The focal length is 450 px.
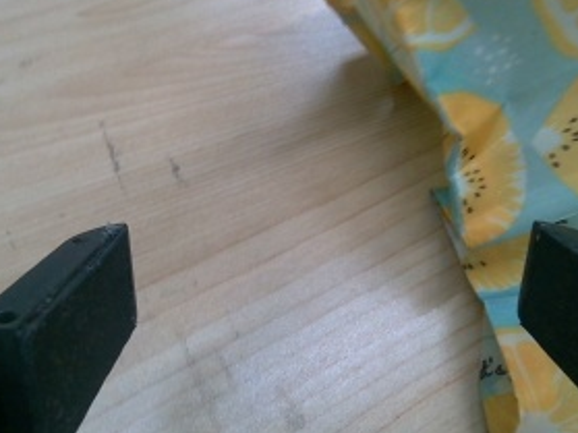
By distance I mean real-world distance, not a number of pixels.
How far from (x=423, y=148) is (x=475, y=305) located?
0.068m

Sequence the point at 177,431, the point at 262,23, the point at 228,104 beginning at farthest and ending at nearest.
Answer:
the point at 262,23
the point at 228,104
the point at 177,431

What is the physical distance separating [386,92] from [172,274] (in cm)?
12.3

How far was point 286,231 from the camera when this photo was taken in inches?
6.41

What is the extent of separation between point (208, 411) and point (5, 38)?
20.8 cm

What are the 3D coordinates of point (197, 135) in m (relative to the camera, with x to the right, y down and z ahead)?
(-0.038, -0.034, 0.187)

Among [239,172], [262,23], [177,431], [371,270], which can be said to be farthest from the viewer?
[262,23]

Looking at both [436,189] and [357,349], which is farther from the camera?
[436,189]

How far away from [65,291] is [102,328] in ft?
0.049

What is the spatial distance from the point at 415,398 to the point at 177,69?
0.170m

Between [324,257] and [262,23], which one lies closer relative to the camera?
[324,257]

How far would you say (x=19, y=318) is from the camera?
6.1 centimetres

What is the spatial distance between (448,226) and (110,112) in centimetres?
14.7

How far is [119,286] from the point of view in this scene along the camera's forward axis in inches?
3.50

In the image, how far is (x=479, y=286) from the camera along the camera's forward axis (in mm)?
149

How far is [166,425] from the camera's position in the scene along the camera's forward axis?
0.127 m

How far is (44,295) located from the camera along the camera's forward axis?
66 mm

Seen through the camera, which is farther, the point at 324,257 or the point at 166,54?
the point at 166,54

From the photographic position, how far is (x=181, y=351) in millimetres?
139

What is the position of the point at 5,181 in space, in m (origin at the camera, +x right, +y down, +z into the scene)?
(-0.112, -0.014, 0.173)

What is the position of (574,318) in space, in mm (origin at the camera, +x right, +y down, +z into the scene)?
(50, 18, 79)

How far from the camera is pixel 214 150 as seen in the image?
0.183m

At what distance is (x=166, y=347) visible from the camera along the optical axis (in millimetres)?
139
